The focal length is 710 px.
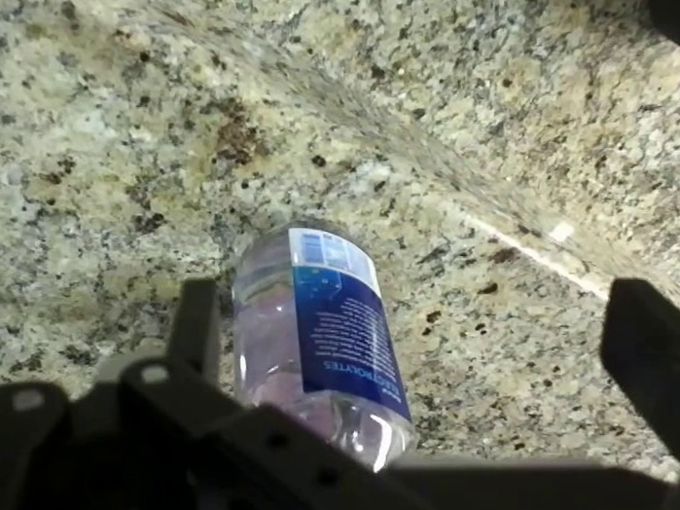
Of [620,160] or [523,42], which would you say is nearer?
[523,42]

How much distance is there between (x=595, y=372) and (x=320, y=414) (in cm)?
26.0

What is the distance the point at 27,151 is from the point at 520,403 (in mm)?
335

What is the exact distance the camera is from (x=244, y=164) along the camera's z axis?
342mm

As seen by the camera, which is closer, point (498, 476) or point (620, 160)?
point (498, 476)

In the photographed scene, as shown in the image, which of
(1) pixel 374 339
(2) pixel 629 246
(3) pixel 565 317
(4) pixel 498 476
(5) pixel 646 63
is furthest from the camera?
(2) pixel 629 246

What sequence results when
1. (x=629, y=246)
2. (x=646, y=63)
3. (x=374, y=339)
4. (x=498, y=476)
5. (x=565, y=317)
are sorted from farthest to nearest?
(x=629, y=246)
(x=646, y=63)
(x=565, y=317)
(x=374, y=339)
(x=498, y=476)

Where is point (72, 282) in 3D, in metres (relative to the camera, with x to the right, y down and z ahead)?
(-0.143, 0.015, 0.371)

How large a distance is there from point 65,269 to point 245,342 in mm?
120

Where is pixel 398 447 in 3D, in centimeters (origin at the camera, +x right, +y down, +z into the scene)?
(2.2, 7.4, 27.8)

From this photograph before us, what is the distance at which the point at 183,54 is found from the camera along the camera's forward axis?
30.9 centimetres

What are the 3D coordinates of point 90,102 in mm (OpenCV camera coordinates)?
(-113, -69, 313)

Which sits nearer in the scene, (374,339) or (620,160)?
(374,339)

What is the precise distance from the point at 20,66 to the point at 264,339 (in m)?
0.16

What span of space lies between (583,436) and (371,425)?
283mm

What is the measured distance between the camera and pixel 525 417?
1.584ft

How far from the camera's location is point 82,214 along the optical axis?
0.35 meters

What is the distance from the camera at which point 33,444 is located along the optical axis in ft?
0.31

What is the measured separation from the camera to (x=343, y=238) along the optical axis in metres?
0.35

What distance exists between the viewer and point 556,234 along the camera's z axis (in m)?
0.45

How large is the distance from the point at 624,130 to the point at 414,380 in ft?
0.73

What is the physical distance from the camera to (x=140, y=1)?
0.34m

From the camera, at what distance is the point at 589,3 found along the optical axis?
0.44 m
